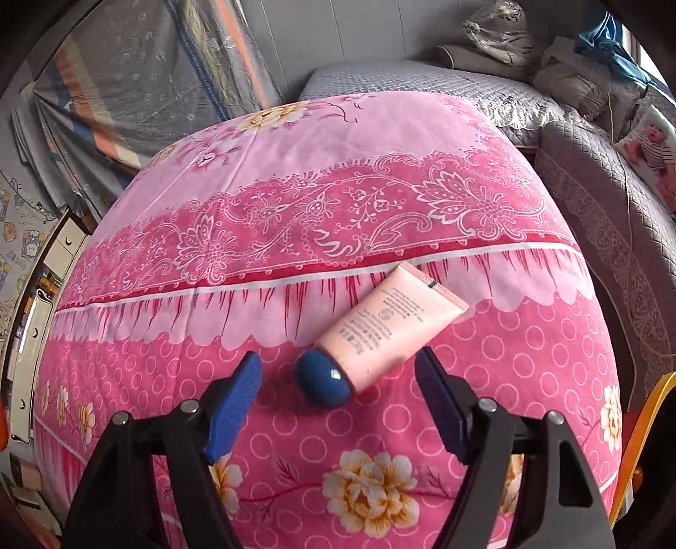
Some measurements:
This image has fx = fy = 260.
The camera is separated from pixel <366, 416> by 5 inches.
Measured in 3D, the distance from pixel <497, 193> to pixel <398, 448> is 8 inches.
Out of pixel <398, 448> and pixel <193, 110>, closest to the camera is pixel <398, 448>.
